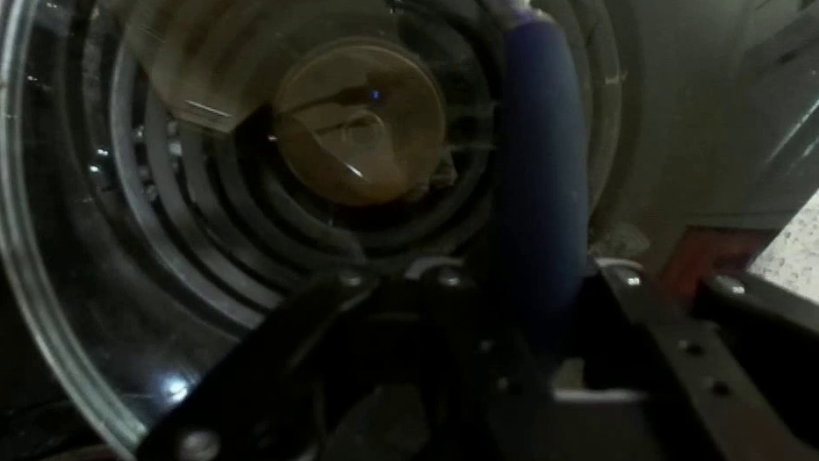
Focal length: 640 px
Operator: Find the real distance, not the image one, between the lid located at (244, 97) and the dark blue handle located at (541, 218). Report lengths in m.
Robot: Estimated: 0.140 metres.
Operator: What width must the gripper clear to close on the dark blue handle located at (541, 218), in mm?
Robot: Somewhere near 16 millimetres.
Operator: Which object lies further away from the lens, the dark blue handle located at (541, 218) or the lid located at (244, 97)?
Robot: The farther one is the lid.
